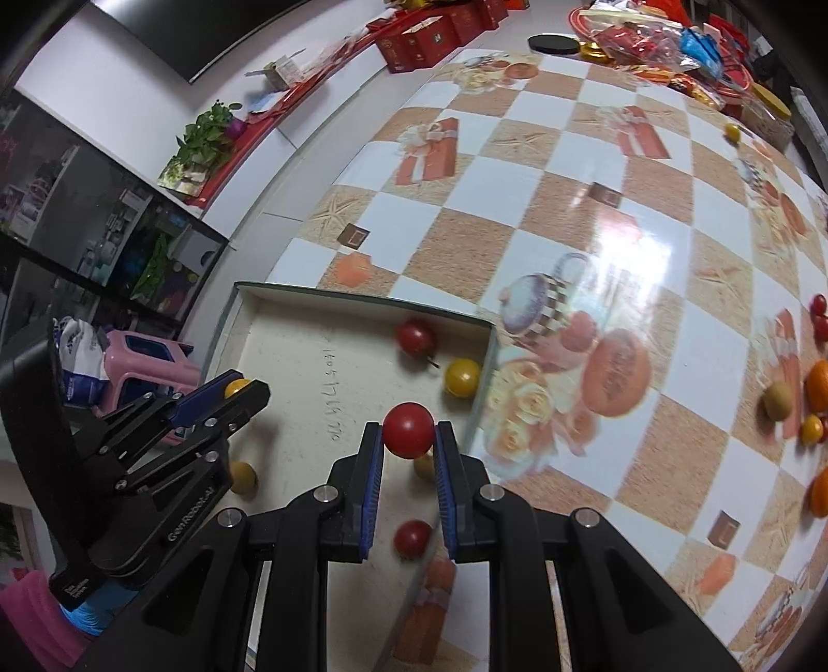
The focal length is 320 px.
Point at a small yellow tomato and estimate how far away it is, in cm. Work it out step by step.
Position in the image: (461, 379)
Edge pixels: (458, 396), (464, 358)
Apparent span = sqrt((464 - 458)**2 + (396 - 358)**2) = 38 px
Actual span ~ 2.0 cm
Distance from the camera = focal length * actual span / apparent span = 320 * 2.0 / 38 = 16.8 cm
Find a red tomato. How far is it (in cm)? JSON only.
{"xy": [412, 535], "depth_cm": 14.8}
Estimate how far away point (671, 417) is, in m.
0.13
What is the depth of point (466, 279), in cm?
20.3
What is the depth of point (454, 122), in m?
0.25
